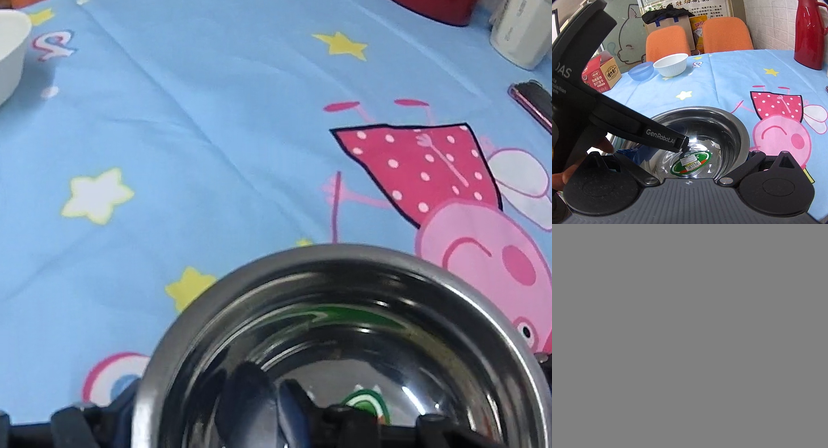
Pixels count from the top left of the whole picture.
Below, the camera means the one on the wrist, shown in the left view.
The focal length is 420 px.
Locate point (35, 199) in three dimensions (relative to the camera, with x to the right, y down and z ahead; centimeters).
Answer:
(-12.8, -1.7, 20.2)

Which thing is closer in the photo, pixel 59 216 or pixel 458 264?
pixel 59 216

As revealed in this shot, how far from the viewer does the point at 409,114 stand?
0.307 meters

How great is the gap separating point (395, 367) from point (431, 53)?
1.144 feet

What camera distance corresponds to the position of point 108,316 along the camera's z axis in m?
0.171

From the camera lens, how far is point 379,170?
25.7 centimetres

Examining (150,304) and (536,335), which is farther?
(536,335)

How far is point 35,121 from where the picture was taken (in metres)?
0.237

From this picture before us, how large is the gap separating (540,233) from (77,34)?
0.395 metres

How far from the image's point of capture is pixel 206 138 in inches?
9.77

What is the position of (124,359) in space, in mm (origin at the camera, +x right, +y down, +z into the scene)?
(-63, 56, 161)

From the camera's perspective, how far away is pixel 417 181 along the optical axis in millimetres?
259

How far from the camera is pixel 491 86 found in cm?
37.9

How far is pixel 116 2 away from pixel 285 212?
298mm

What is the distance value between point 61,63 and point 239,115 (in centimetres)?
14.9

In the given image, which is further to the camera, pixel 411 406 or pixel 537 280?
pixel 537 280

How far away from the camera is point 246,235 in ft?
0.688

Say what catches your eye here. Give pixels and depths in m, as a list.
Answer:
- steel bowl (417,362): 0.156 m
- white cup (530,16): 0.388 m
